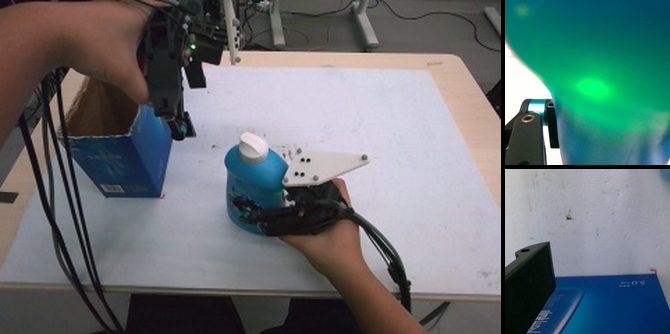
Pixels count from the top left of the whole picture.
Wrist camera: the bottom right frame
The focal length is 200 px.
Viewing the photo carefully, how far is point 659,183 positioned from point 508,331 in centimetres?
22.8

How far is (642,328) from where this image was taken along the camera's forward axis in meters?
0.17

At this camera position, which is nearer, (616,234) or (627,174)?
(627,174)

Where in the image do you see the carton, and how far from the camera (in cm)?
(611, 320), 18.1 cm

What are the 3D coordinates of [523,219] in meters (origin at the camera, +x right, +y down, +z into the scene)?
(-0.080, -0.041, 0.279)

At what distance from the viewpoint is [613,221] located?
0.26 meters

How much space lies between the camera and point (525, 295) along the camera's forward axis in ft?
0.28

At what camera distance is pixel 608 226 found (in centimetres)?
26.2

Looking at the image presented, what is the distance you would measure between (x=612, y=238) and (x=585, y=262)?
0.164ft

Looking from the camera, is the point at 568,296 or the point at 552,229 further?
the point at 552,229

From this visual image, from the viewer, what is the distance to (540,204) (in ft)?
0.89

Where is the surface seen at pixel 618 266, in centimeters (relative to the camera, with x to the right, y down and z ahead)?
(4.3, 2.1, 27.4)

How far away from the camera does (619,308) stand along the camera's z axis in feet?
0.65

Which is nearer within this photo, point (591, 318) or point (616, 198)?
point (591, 318)

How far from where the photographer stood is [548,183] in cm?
26.1

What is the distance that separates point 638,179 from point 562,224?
0.369 ft

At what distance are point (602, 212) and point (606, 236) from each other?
32 millimetres

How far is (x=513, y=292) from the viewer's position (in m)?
0.08
